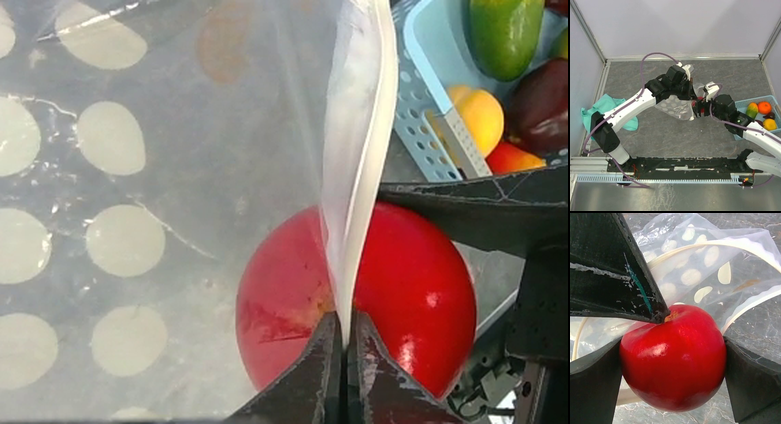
Query: In this image, which is closer: pixel (486, 372) or pixel (113, 247)? Answer in a sentence.
Result: Of pixel (113, 247) and pixel (486, 372), the one nearer the lens is pixel (113, 247).
Query: Report the depth value at pixel (393, 138). A rough figure will do. Answer in a sentence.
Result: Seen from the camera, pixel (393, 138) lies at a depth of 17 inches.
Query: Of the two, pixel (506, 53) and pixel (319, 291), which is closest to the camera? Answer in a sentence.
Result: From the camera's viewpoint, the closer of pixel (506, 53) and pixel (319, 291) is pixel (319, 291).
Query: Pixel (319, 291) to pixel (393, 138), how far? A rough figure will do. Answer in a sentence.
Result: The direct distance between pixel (319, 291) and pixel (393, 138) works out to 11 inches.
